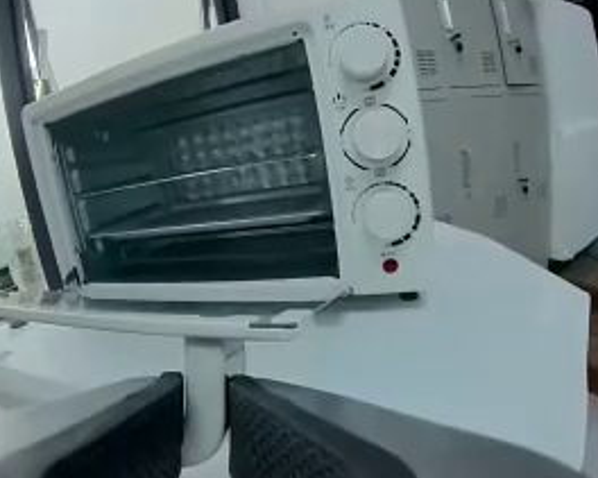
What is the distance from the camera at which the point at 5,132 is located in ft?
3.143

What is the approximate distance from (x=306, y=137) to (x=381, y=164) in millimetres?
268

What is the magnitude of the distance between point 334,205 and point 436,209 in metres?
0.754

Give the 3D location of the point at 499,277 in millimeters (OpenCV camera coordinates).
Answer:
(212, 42, 357)

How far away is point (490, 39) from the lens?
3.185 feet

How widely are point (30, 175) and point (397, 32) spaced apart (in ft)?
4.216

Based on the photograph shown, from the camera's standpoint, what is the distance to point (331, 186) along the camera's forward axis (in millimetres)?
289

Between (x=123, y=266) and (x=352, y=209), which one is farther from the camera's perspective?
(x=123, y=266)

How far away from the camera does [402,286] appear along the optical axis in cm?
30.0

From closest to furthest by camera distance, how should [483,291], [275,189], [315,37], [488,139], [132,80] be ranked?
[315,37], [132,80], [483,291], [275,189], [488,139]

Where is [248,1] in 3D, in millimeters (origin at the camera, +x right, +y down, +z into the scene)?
(-152, -904, 1122)

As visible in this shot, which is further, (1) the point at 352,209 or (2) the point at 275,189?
(2) the point at 275,189

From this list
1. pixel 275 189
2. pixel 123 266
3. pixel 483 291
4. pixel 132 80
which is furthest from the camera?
pixel 275 189

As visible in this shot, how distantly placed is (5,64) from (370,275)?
4.557 ft

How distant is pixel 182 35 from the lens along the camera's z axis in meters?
1.279

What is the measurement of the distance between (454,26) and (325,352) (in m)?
1.023

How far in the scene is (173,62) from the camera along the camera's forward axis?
0.892 ft

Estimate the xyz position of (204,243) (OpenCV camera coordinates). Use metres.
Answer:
(-0.105, 0.006, 0.378)

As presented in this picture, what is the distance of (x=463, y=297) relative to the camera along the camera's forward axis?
32.9 cm

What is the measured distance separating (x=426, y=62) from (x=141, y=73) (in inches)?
32.31

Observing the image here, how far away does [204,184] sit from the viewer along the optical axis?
55.9 cm

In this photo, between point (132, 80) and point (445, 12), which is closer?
point (132, 80)

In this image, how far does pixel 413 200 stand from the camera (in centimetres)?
27.5
